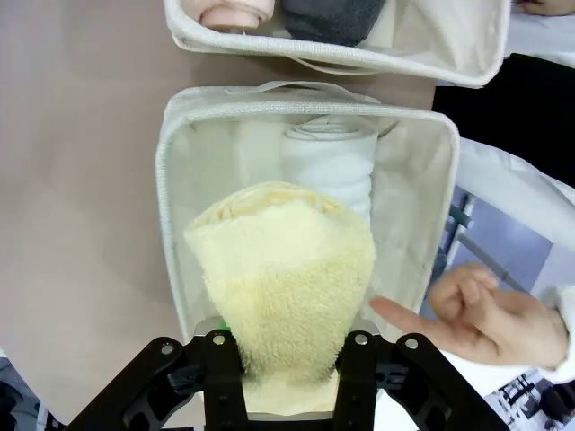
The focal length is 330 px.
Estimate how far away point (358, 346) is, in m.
0.104
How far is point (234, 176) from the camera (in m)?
0.306
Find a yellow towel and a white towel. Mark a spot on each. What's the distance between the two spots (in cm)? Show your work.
Yellow towel: at (283, 279), depth ≈ 10.5 cm
White towel: at (331, 166), depth ≈ 24.5 cm
Offset in the image plane ≈ 7.0 cm
Depth offset = 24.5 - 10.5 = 14.0 cm
Distance = √(offset in the image plane² + depth offset²) = √(7.0² + 14.0²) = 15.7 cm
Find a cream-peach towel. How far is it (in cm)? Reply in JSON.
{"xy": [235, 13], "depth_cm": 19.2}
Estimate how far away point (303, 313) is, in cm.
10.6
